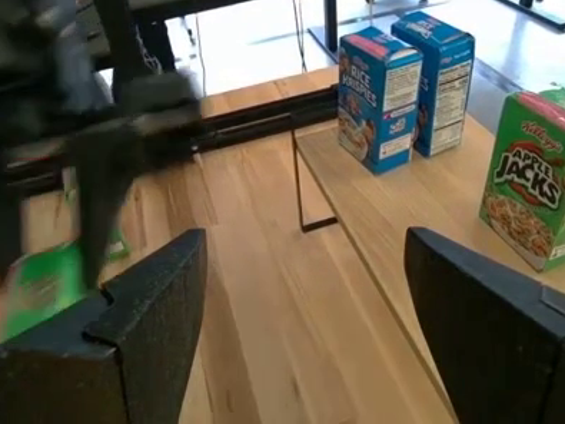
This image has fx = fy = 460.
camera to the blue box @ x=378, y=60 distance pls
(Unit: centimetres)
39.4
I need the length of the blue box @ x=378, y=60. (Unit: centimetres)
13.6
